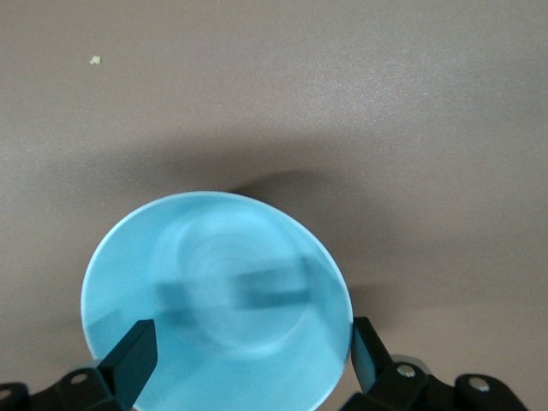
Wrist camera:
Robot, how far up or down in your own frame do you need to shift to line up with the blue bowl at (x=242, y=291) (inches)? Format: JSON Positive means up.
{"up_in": 0.4}
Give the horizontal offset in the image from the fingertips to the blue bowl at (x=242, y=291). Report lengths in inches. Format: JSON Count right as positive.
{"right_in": -0.3}
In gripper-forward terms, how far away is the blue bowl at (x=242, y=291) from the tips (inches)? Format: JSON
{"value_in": 0.9}
